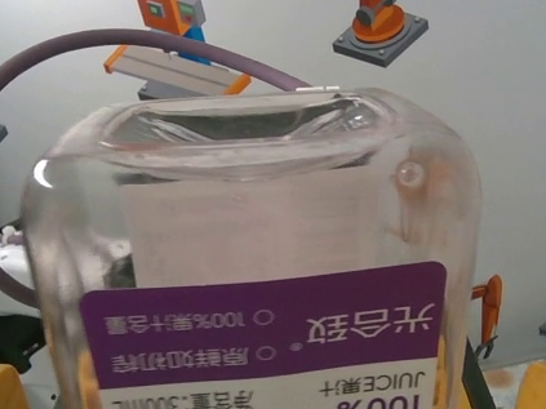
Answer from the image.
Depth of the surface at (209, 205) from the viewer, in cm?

Maybe 6.4 centimeters.

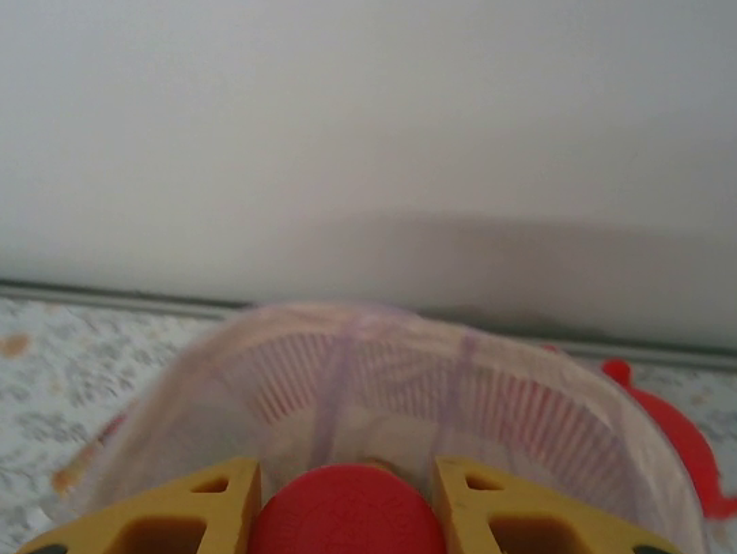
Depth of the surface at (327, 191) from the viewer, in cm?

Maybe 52.8 centimeters.

